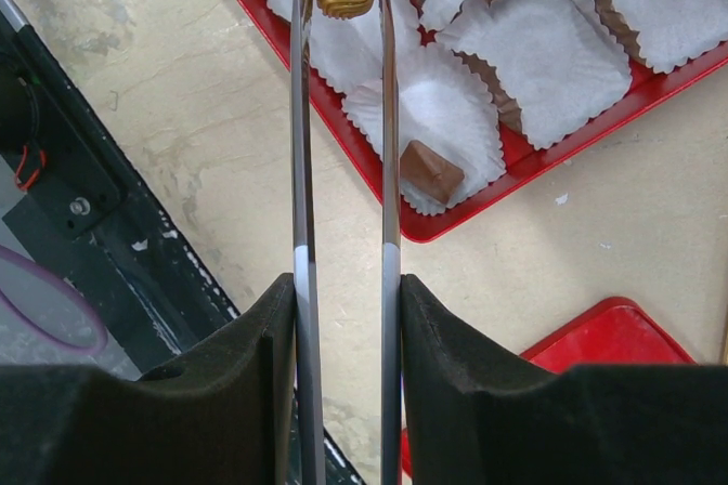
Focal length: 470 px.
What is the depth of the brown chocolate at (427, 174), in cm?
25.9
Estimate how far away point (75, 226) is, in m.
0.35
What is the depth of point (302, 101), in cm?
13.6
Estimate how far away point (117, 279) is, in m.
0.36
